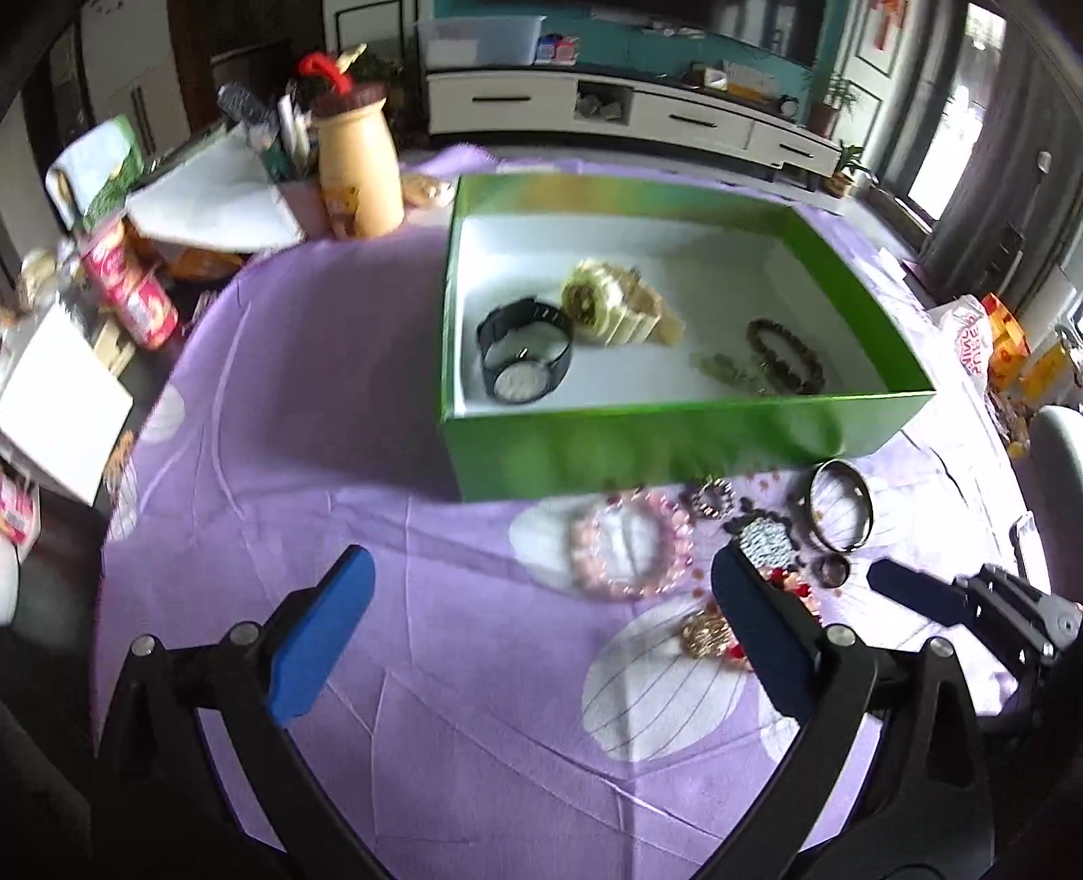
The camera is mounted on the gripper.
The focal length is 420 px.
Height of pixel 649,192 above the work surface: 6.2 cm
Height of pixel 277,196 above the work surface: 5.4 cm
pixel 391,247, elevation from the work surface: 0.0 cm
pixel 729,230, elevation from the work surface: 3.8 cm
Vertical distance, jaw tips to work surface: 5.7 cm
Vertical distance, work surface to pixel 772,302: 0.0 cm
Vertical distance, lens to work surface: 18.6 cm
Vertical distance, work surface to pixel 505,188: 5.9 cm
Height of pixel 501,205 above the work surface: 4.6 cm
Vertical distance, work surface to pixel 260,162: 8.2 cm
